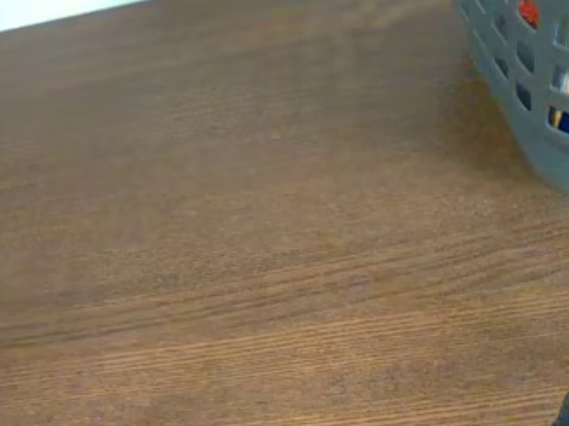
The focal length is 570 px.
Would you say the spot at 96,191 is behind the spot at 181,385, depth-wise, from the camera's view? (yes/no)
Yes.
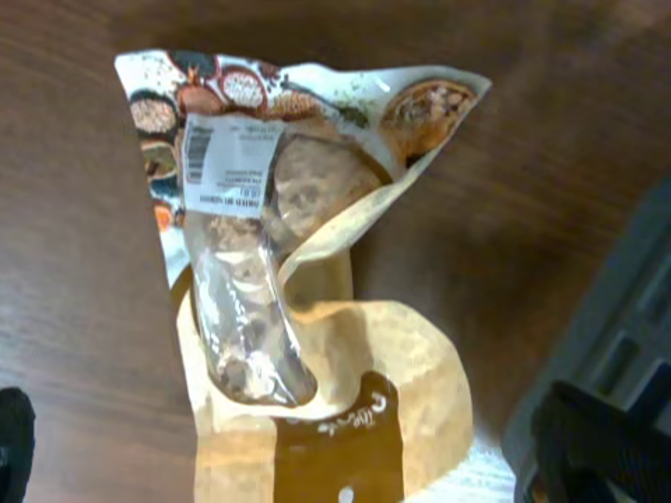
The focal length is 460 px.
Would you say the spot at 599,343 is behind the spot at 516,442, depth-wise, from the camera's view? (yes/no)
No.
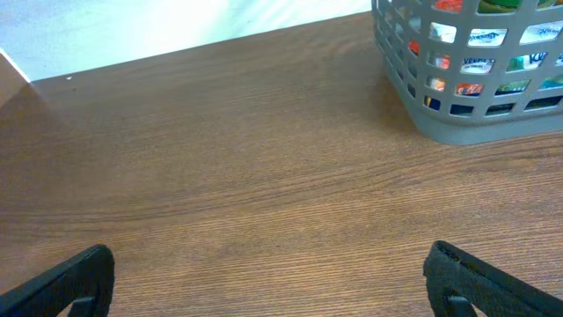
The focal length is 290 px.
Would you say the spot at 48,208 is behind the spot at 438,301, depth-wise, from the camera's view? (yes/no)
Yes.
